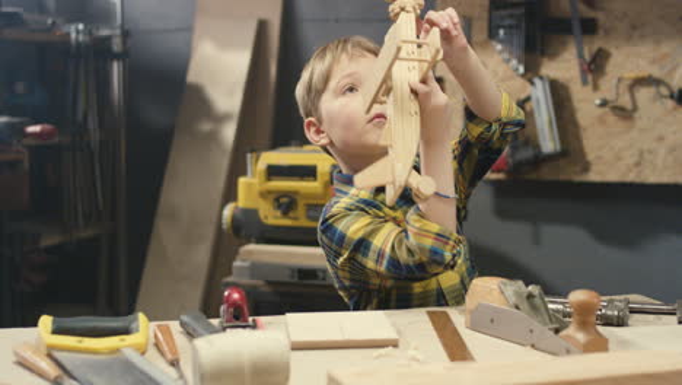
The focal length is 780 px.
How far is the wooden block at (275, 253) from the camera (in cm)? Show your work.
Edge pixels: (238, 251), (324, 256)
Real size parallel to the image plane ≈ 30.8 cm
Size in the image = sqrt((324 - 238)^2 + (256 - 251)^2) = 86 px
Depth = focal length * real size / size in the image = 780 * 30.8 / 86 = 279.3 cm
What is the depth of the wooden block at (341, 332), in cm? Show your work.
Edge pixels: (287, 331), (395, 329)
Real size parallel to the image plane ≈ 17.9 cm
Size in the image = sqrt((395 - 287)^2 + (331 - 329)^2) = 108 px
Depth = focal length * real size / size in the image = 780 * 17.9 / 108 = 129.3 cm
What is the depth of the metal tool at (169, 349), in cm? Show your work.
Edge pixels: (165, 323), (183, 381)
Real size parallel to the image plane ≈ 9.7 cm
Size in the image = sqrt((183 - 165)^2 + (381 - 323)^2) = 61 px
Depth = focal length * real size / size in the image = 780 * 9.7 / 61 = 124.0 cm
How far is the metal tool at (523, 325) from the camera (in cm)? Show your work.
Edge pixels: (469, 318), (579, 351)
Real size parallel to the image plane ≈ 18.7 cm
Size in the image = sqrt((579 - 469)^2 + (351 - 318)^2) = 115 px
Depth = focal length * real size / size in the image = 780 * 18.7 / 115 = 126.8 cm
